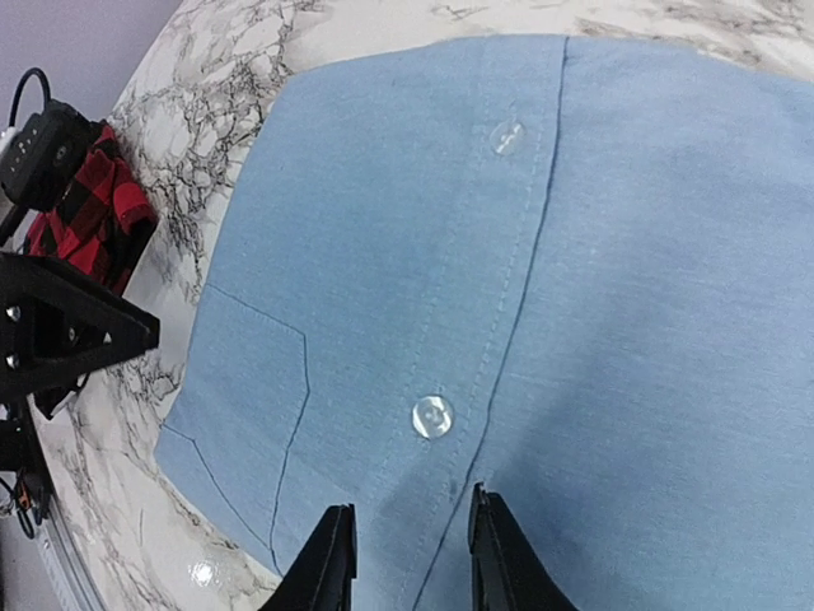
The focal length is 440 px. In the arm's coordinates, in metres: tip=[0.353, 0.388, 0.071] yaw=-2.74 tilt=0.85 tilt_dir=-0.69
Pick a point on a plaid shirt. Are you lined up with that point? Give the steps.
Plaid shirt: pixel (99, 228)
Where the gripper would land, going straight down: (437, 508)
Gap right in the picture: about -0.289 m
Gap up in the picture: about 0.165 m
Picture right, in the arm's axes = (cos(yaw), sin(yaw)) = (cos(-2.74), sin(-2.74)) = (-0.920, -0.391)
Picture up, in the arm's axes = (-sin(yaw), cos(yaw)) = (0.391, -0.920)
Move = gap right * picture right + gap up * picture up = -0.289 * (-0.920, -0.391) + 0.165 * (0.391, -0.920) = (0.330, -0.039) m
Goal = tip + move = (0.353, 0.388) + (0.330, -0.039) = (0.683, 0.349) m
Length of the move = sqrt(0.330^2 + (-0.039)^2) = 0.332 m
Lined up (within 0.02 m)? 0.332 >= 0.02, so no
